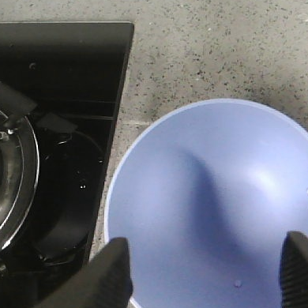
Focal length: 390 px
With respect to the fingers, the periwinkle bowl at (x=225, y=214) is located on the right.
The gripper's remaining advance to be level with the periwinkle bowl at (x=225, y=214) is 0.16 m.
